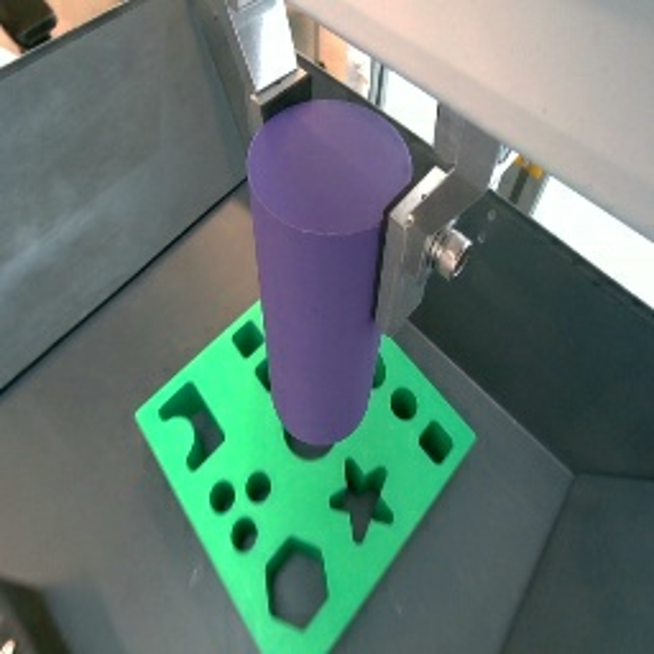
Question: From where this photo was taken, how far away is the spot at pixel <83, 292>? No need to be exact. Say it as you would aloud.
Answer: Four hundred sixty-eight millimetres

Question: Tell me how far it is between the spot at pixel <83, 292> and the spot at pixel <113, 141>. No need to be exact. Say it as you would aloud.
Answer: One hundred forty-four millimetres

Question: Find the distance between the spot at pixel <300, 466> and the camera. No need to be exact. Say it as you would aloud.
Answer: Three hundred fifty-seven millimetres

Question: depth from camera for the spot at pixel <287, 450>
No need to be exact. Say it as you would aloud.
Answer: Three hundred sixty-three millimetres

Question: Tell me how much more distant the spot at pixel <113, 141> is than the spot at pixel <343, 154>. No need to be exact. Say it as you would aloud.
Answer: Three hundred sixty-four millimetres

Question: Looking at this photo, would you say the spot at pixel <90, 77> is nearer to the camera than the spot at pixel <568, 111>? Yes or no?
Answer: No

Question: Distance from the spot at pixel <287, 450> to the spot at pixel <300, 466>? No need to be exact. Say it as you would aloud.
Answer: Sixteen millimetres

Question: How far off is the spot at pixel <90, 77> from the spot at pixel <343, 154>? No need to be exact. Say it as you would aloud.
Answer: Four hundred eighty-seven millimetres

